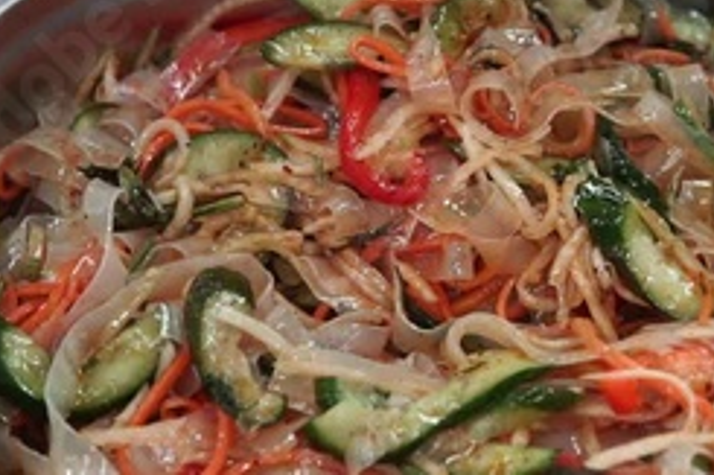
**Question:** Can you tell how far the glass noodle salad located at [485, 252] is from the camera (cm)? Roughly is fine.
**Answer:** 56 cm

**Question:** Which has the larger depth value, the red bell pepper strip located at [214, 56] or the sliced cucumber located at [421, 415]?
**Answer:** the red bell pepper strip

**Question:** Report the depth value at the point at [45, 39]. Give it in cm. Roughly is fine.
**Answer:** 62 cm

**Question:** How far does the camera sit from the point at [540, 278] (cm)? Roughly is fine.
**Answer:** 56 cm

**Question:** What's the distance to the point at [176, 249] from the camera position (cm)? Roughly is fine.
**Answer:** 56 cm

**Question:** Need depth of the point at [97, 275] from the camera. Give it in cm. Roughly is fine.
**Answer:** 56 cm

